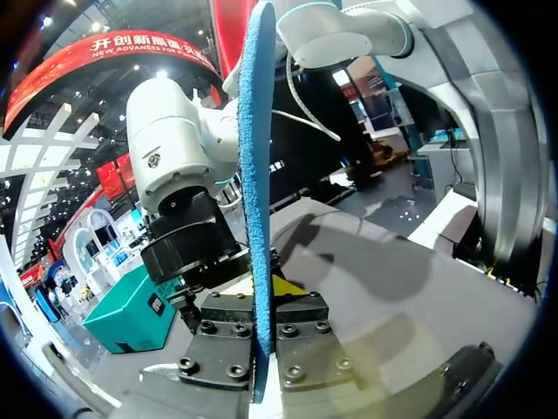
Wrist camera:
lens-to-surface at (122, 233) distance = 4.0 metres
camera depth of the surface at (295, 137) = 2.2 metres
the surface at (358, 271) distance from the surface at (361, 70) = 5.8 metres
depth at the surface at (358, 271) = 0.3 metres
